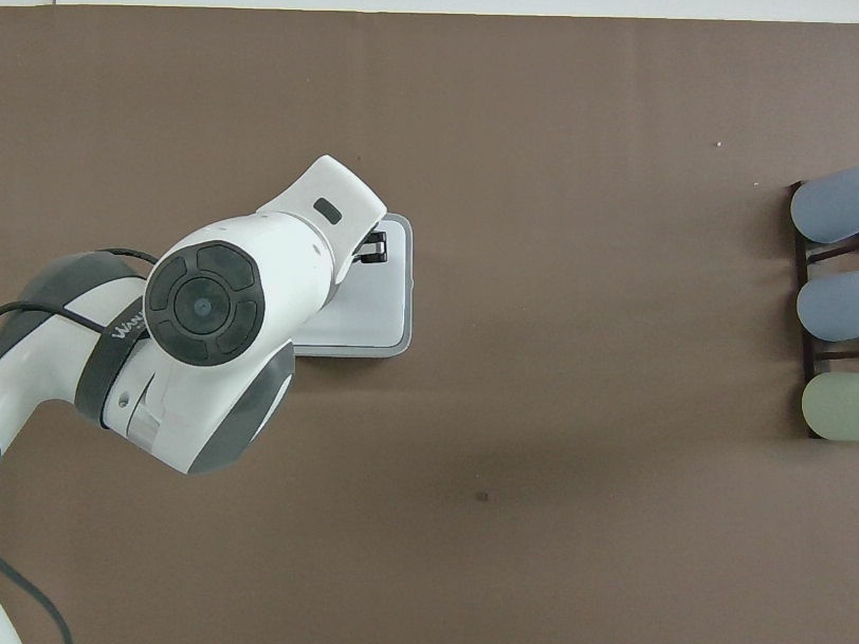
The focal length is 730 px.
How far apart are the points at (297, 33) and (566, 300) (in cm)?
47.7
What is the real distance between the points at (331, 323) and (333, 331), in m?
0.009
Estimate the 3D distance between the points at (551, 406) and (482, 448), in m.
0.096
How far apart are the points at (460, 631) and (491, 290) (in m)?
0.396
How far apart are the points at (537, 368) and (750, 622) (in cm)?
37.2
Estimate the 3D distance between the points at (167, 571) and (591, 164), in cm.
70.2
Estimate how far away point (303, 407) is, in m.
0.862
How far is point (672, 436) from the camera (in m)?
0.858
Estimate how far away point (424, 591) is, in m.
0.836
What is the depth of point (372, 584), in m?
0.835
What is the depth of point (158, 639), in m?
0.822
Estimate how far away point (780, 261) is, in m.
0.889
